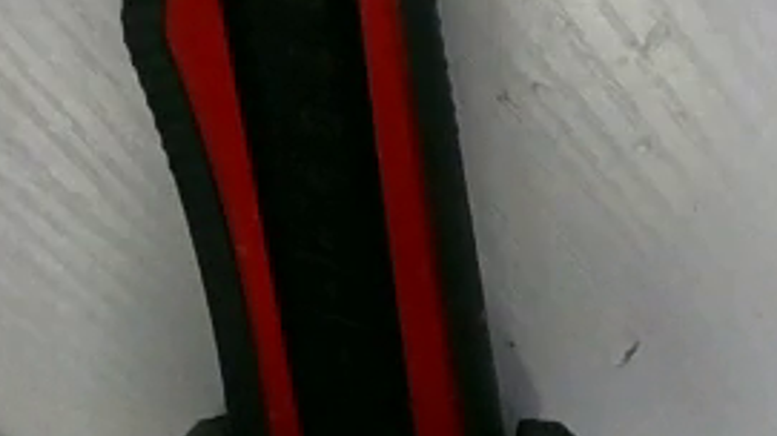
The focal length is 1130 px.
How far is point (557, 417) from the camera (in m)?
0.151
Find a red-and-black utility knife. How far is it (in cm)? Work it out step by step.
Position in the image: (279, 4)
Edges: (189, 216), (461, 174)
Size in pixels = √((461 − 189)² + (216 − 174)²) = 275 px
True size ≈ 2.9 cm
Depth = focal length × true size / size in pixels = 1130 × 2.9 / 275 = 11.9 cm
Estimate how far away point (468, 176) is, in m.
0.137
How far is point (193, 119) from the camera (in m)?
0.114
